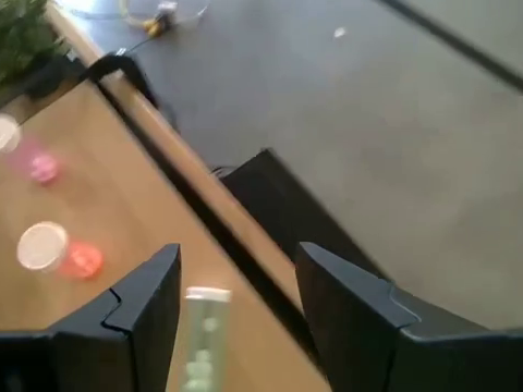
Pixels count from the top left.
The white cap at (43, 245) lies to the gripper's left.
From the hand camera's perspective, the pink bottle at (1, 139) is offset from the gripper centerline by 1 cm up.
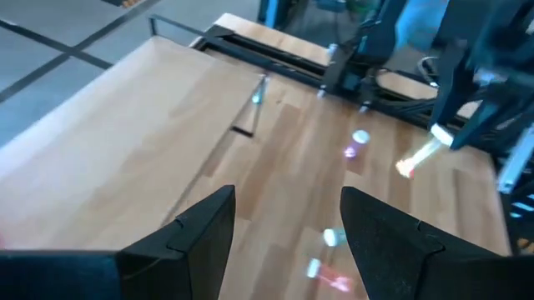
The white cap at (360, 136) lies to the gripper's right.
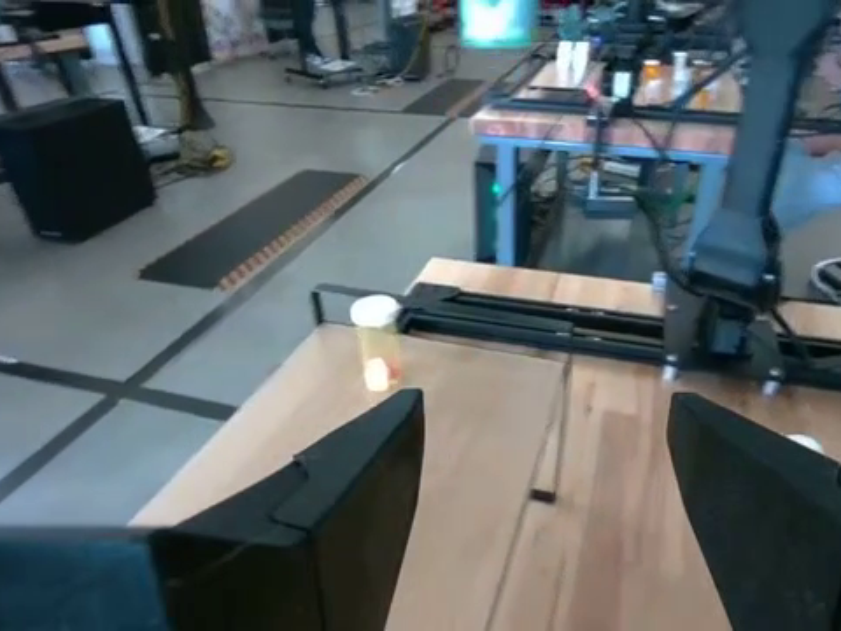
The pale round cap at (375, 309) lies to the gripper's left.
